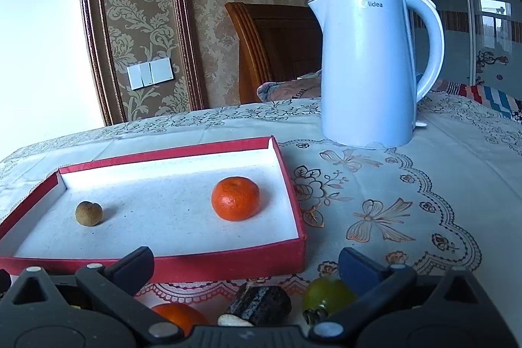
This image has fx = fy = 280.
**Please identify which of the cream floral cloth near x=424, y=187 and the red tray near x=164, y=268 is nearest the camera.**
The closer one is the red tray.

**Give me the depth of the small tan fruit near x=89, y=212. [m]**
0.260 metres, roughly.

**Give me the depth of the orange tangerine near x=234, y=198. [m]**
0.238 metres or so.

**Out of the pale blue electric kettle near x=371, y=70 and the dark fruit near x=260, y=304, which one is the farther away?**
My answer is the pale blue electric kettle.

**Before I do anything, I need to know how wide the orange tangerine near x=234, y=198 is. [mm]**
That'd be about 43 millimetres.

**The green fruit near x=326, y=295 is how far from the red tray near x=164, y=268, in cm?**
About 10.8 centimetres.

